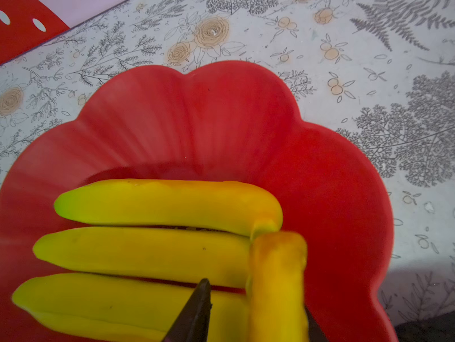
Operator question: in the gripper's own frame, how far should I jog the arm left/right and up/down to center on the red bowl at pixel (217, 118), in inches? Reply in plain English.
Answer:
The sideways and vertical offset from the gripper's axis to the red bowl at pixel (217, 118) is 0.8 in to the left and 2.4 in up.
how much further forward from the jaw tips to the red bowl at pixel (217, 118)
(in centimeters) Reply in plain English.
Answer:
Along the gripper's pointing direction, the red bowl at pixel (217, 118) lies ahead of the fingertips by 8.7 cm.
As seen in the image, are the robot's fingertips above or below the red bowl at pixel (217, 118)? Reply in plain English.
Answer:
The robot's fingertips appear below the red bowl at pixel (217, 118) in the image.
